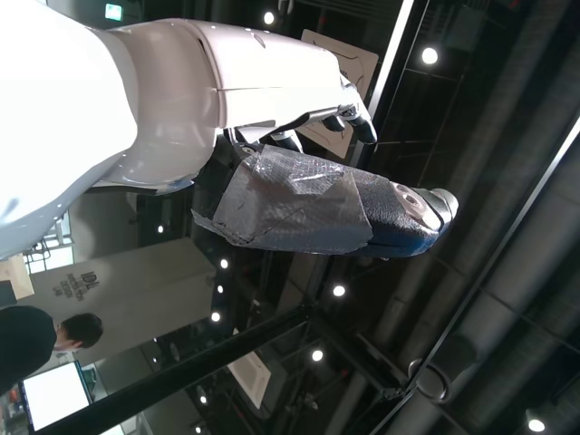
Say the depth of pixel 215,83. [mm]
135 mm.
Along the viewing direction, how far away is pixel 188,81, in mm?
131 mm.
Pixel 188,81 is how far from pixel 215,83, in mm?
10 mm.
